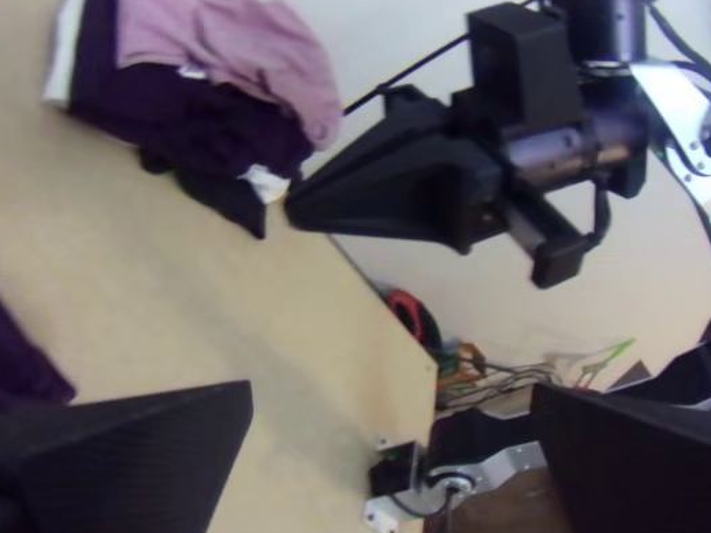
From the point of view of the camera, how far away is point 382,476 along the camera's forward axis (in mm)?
458

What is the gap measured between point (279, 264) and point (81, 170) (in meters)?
0.240

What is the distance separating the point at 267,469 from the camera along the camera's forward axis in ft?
1.214

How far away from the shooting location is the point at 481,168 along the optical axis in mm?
195

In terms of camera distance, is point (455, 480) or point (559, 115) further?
point (455, 480)

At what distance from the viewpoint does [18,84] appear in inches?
12.14

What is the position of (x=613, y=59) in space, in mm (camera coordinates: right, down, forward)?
(135, -112, 206)

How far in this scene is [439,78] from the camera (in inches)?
56.37

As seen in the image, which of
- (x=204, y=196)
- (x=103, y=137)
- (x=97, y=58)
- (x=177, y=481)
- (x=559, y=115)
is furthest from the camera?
(x=204, y=196)

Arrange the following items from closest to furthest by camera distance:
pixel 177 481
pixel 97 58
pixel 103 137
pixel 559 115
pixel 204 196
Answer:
1. pixel 177 481
2. pixel 559 115
3. pixel 97 58
4. pixel 103 137
5. pixel 204 196

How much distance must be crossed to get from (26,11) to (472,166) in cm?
45.5

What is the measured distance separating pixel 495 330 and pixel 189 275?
82.86 inches

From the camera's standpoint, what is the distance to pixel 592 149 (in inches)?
8.67

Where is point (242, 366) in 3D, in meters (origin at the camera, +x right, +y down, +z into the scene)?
(-0.101, 0.089, 0.406)

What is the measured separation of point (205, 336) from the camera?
387 millimetres

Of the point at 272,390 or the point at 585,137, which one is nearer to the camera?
the point at 585,137

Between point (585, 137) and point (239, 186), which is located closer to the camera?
point (585, 137)

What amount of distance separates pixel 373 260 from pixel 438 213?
76.33 inches

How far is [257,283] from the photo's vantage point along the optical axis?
0.471 meters

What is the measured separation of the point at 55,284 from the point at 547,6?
36.1 centimetres

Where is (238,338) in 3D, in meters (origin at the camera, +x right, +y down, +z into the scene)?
(-0.107, 0.065, 0.417)

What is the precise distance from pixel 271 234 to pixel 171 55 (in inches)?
9.21

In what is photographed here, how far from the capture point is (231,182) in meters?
0.492
